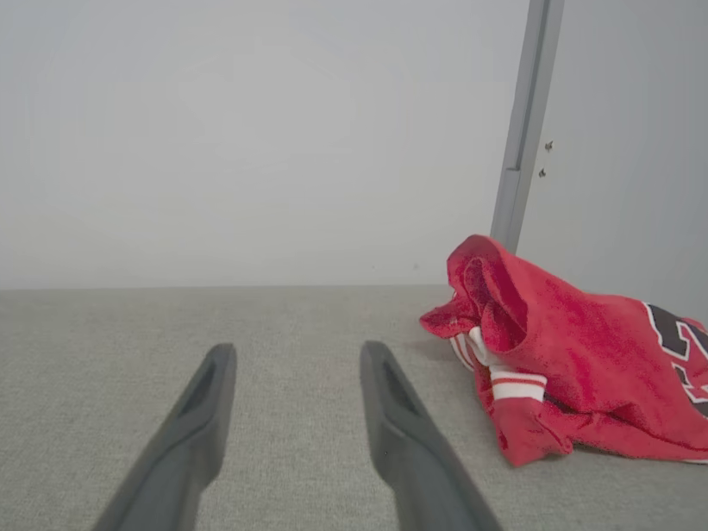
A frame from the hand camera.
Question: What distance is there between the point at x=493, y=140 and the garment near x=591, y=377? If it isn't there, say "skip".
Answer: approximately 41.4 cm

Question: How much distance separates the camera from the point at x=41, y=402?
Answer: approximately 26.7 cm

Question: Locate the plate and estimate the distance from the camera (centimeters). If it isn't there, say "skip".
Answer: skip

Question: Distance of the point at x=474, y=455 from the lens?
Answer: approximately 26.0 cm

